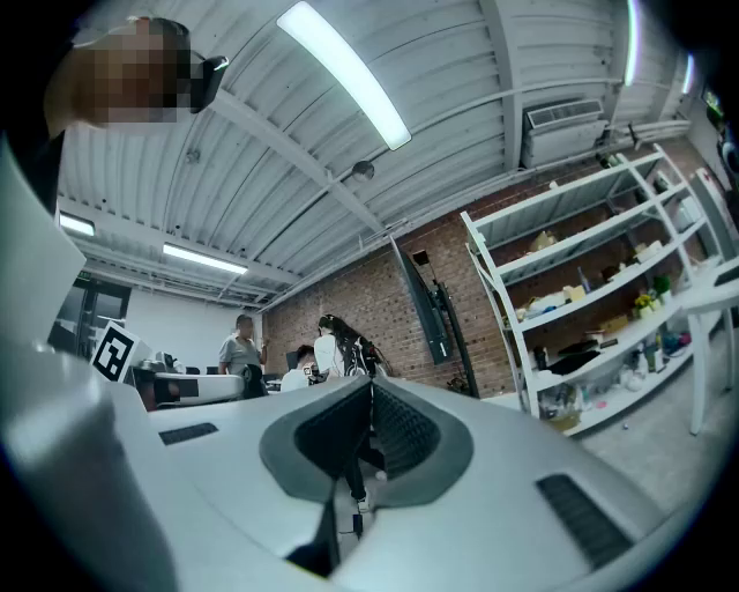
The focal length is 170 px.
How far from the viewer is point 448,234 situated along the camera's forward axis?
2.007 metres

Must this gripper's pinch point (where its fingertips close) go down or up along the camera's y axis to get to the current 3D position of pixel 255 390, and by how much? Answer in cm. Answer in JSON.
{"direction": "down", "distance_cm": 92.9}

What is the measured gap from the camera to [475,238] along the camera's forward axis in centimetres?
121.9

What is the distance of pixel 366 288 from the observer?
2.544 m

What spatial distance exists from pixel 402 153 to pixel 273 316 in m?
4.196

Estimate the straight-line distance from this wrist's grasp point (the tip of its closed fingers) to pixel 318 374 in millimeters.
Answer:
1171

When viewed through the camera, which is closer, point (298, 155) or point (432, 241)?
point (298, 155)

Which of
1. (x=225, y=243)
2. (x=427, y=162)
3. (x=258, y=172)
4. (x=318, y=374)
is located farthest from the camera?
(x=225, y=243)

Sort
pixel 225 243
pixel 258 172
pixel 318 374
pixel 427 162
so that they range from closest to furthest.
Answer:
1. pixel 318 374
2. pixel 258 172
3. pixel 427 162
4. pixel 225 243

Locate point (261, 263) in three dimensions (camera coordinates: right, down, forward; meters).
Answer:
(-2.007, -0.551, 2.877)

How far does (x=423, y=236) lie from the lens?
219.8cm

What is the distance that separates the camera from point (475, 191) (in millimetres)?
1766

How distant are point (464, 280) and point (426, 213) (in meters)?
1.009

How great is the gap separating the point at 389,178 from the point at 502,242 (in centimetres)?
148.2

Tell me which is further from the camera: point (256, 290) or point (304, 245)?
point (256, 290)

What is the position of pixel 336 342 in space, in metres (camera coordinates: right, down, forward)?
(-0.232, 0.338, 1.145)

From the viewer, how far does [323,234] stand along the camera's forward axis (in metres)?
2.591

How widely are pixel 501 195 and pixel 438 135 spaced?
1.063 m

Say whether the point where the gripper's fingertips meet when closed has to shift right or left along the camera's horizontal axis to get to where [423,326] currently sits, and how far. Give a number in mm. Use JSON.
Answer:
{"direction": "right", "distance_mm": 244}

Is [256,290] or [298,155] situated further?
[256,290]

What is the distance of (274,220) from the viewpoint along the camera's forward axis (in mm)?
2065

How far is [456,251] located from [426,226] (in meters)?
0.560

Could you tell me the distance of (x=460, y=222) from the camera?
1942mm

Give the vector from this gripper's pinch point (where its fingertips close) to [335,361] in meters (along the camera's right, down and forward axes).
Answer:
(-0.222, 0.389, 0.967)

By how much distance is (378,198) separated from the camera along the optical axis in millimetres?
2132

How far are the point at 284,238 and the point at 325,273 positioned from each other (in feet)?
2.904

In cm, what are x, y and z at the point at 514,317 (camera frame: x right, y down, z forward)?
(96.9, 16.5, 97.6)
